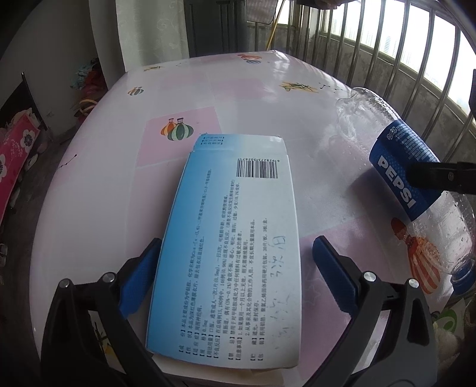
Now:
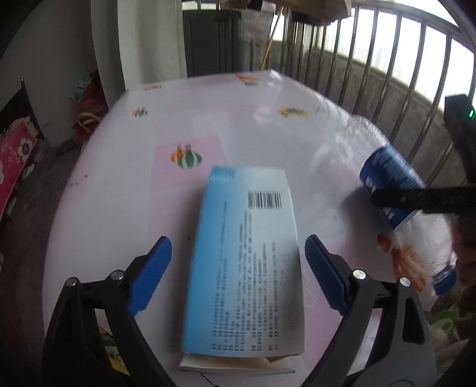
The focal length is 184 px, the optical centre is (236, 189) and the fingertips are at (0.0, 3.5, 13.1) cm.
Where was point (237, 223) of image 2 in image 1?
[220, 195]
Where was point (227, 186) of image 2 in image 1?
[213, 153]
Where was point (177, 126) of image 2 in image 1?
[172, 101]
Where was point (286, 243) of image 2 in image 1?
[282, 222]
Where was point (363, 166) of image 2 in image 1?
[375, 144]
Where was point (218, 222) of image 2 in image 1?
[198, 194]
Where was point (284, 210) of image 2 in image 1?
[281, 181]
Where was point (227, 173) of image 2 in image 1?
[216, 140]
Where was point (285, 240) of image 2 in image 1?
[280, 218]
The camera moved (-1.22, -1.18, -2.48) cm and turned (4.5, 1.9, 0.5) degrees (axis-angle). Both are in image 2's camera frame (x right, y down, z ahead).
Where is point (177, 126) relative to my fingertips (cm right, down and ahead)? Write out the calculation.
Same point in image 1: (172, 101)
Lens distortion: too large to triangulate
Depth by eye ≈ 29.2 cm
Right of the camera ≈ -10.2 cm
Down from the camera ≈ -10.8 cm
From the fingertips = (right, down, depth) - fingertips = (-10.2, -10.8, 29.2) - (0.0, 3.5, 13.1) = (-10.2, -14.3, 16.1) cm
Would closing now pinch that exact spot? no
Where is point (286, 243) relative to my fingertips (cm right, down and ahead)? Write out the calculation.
Same point in image 1: (282, 222)
Lens distortion: small
Corrected for the turn = (282, 222) rotated by (-4.5, -1.9, -0.5) degrees = (277, 236)
Shift in x = 277 - 286 = -9 px, too small to triangulate
Depth by eye ≈ 12.4 cm
Right of the camera ≈ 3.6 cm
Down from the camera ≈ 3.8 cm
From the fingertips = (right, down, depth) - fingertips = (3.6, 3.8, 12.4) - (0.0, 3.5, 13.1) = (3.6, 0.3, -0.7) cm
Would closing now pinch that exact spot? maybe
